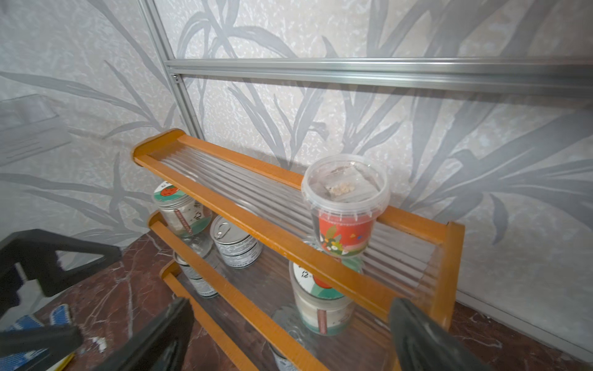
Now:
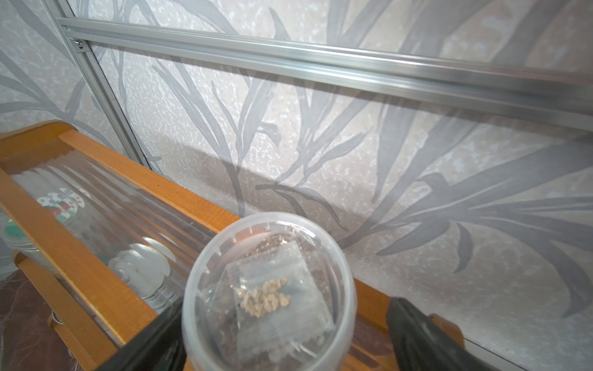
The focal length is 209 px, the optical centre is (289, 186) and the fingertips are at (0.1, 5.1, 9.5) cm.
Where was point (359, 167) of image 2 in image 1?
[396, 151]
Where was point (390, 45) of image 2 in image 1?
[417, 52]
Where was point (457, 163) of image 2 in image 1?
[482, 139]
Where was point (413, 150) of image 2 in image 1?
[442, 131]
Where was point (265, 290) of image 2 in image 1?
[341, 185]
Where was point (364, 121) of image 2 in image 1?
[399, 112]
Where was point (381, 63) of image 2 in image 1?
[411, 65]
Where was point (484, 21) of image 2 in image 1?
[490, 26]
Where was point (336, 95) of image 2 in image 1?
[375, 94]
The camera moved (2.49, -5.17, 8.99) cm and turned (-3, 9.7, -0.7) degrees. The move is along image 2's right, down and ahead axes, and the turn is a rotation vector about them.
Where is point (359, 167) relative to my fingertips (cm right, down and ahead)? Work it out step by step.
Same point in image 1: (396, 151)
Lens distortion: small, but non-square pixels can throw off triangulation
Depth by eye ≈ 31.8 cm
Right of the camera ≈ 10.7 cm
Down from the camera ≈ -2.7 cm
Offset = (right, down, depth) - fingertips = (10.7, -2.7, 31.8) - (0.1, 5.1, 9.5) = (10.6, -7.8, 22.3) cm
Between the fingers? no
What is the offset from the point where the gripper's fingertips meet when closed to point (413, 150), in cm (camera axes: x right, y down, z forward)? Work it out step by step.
Same point in image 1: (442, 131)
Lens distortion: small, but non-square pixels can throw off triangulation
Depth by eye ≈ 26.7 cm
Right of the camera ≈ 15.8 cm
Down from the camera ≈ -4.4 cm
Offset = (right, down, depth) - fingertips = (15.8, -4.4, 26.7) - (0.1, 5.1, 9.5) = (15.7, -9.5, 17.2) cm
Between the fingers? no
